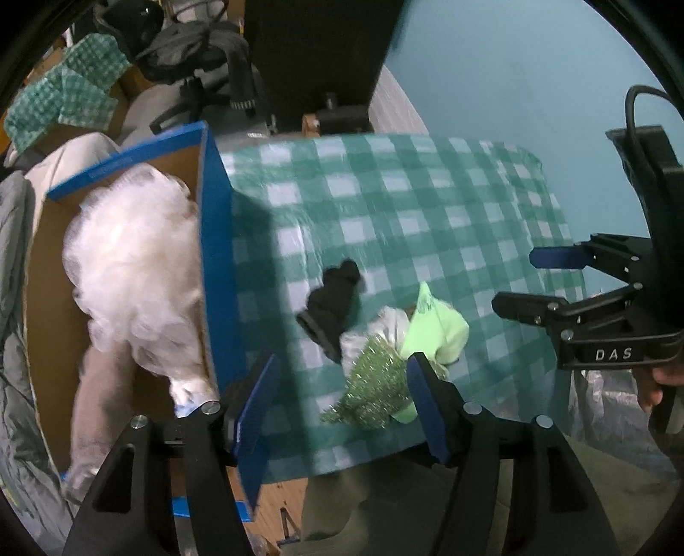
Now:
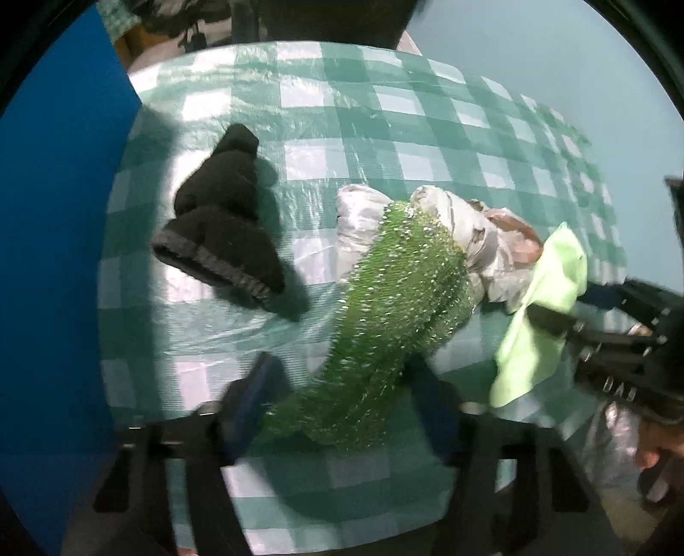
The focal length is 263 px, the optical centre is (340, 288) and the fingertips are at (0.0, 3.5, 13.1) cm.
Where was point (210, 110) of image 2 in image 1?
[288, 198]
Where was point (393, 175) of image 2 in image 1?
[398, 234]
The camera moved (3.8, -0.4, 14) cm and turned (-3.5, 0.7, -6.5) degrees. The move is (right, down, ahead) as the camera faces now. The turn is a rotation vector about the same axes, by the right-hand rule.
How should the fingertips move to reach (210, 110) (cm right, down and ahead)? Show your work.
Same point in image 1: (288, 198)
Lens distortion: too large to triangulate
Depth ≈ 12.8 cm
Right of the camera ≈ -8.6 cm
Down from the camera ≈ -11.7 cm
From the fingertips = (right, down, depth) - fingertips = (-8.6, -11.7, 12.8) - (0.0, 3.5, 13.1) = (-8.6, -15.2, -0.3) cm
Is that point where the fingertips would close? no
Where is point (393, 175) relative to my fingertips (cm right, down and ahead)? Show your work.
Same point in image 1: (398, 234)
Lens distortion: too large to triangulate
Depth ≈ 14.4 cm
Right of the camera ≈ 3.1 cm
Down from the camera ≈ -6.7 cm
From the fingertips = (right, down, depth) - fingertips = (3.1, -6.7, 14.4) - (0.0, 3.5, 13.1) = (3.1, -10.2, 1.3) cm
Is that point where the fingertips would close? no
